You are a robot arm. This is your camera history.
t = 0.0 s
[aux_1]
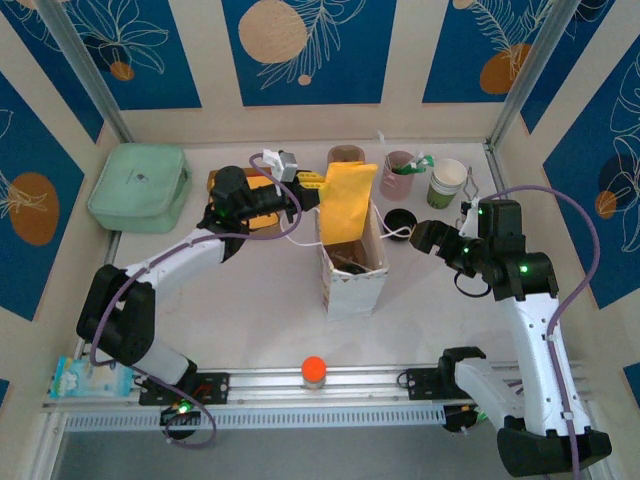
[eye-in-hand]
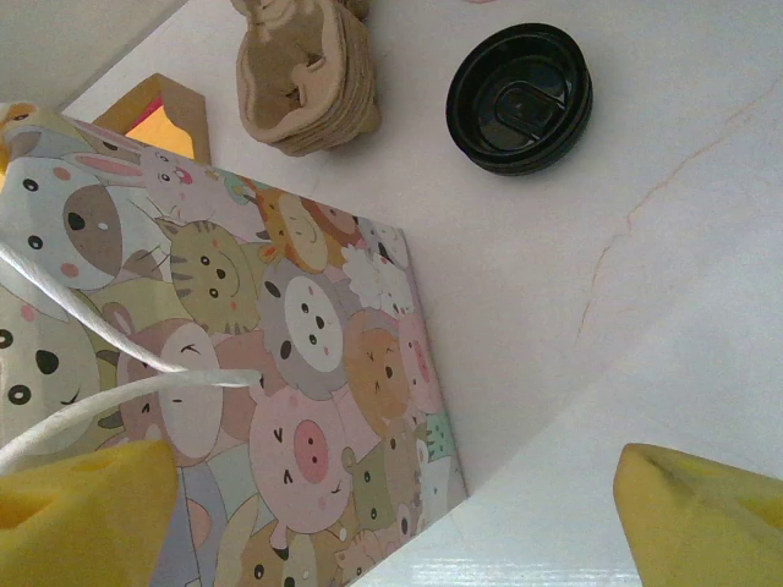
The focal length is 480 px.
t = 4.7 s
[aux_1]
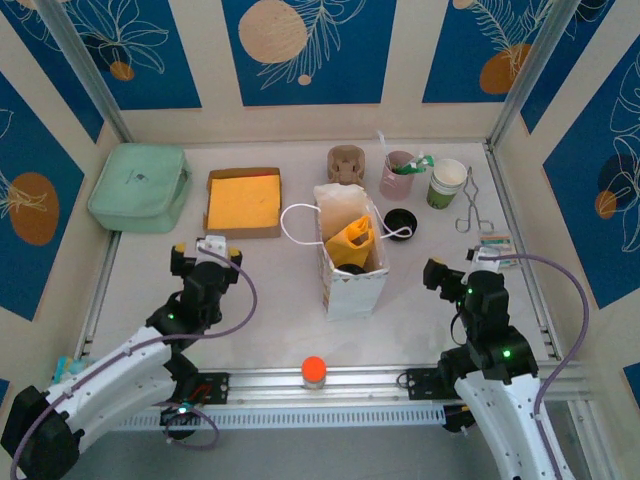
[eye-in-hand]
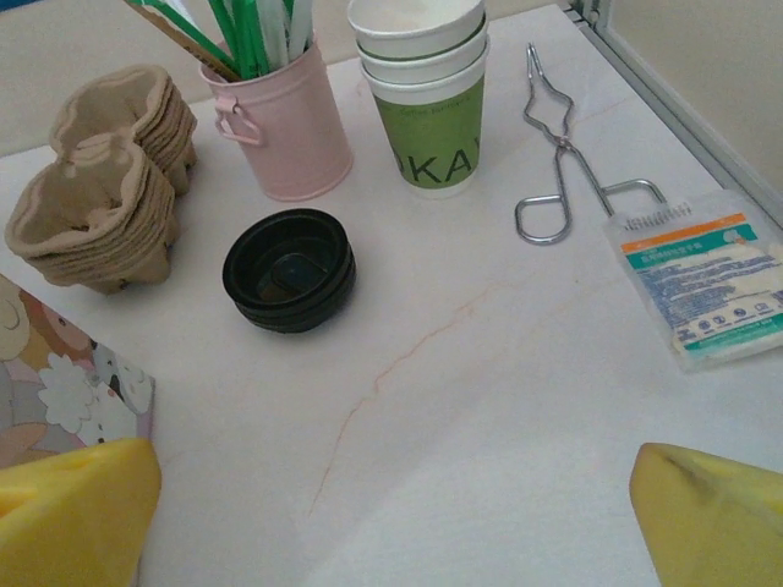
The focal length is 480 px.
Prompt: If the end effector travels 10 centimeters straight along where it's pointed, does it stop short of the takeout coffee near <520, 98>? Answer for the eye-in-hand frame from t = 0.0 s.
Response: yes

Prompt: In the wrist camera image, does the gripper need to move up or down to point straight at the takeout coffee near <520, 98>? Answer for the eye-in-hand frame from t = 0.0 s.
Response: up

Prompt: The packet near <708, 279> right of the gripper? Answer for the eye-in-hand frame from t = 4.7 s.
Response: yes

